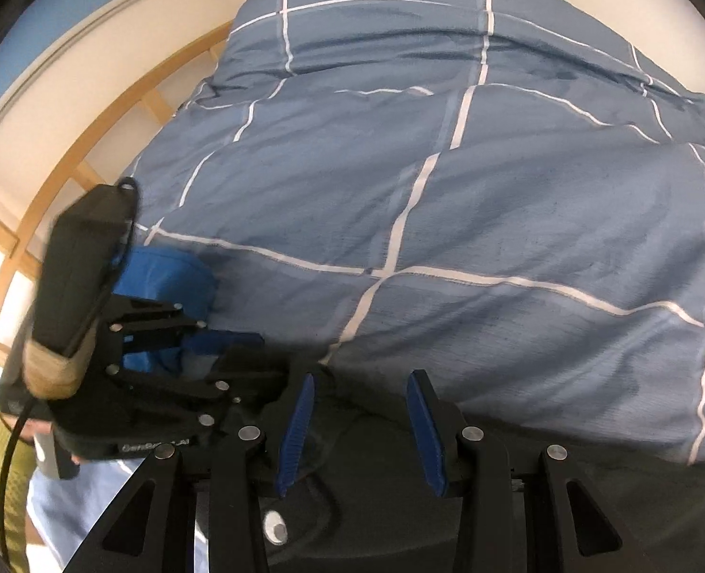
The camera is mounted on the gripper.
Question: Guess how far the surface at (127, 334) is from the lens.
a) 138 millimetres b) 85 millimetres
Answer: a) 138 millimetres

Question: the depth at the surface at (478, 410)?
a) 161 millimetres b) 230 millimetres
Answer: a) 161 millimetres

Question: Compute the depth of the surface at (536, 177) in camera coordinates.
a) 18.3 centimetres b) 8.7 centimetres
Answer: a) 18.3 centimetres

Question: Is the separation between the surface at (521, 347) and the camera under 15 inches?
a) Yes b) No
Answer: a) Yes

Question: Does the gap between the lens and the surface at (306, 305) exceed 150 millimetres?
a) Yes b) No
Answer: a) Yes

